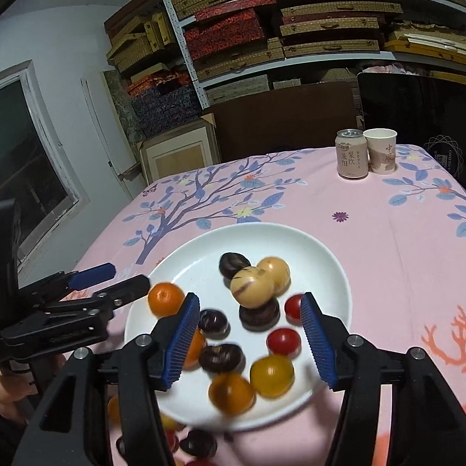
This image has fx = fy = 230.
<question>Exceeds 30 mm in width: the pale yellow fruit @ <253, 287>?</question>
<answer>Yes</answer>
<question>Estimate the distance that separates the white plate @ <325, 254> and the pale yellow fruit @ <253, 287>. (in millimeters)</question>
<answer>90</answer>
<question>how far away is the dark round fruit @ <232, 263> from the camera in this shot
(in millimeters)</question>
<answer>273</answer>
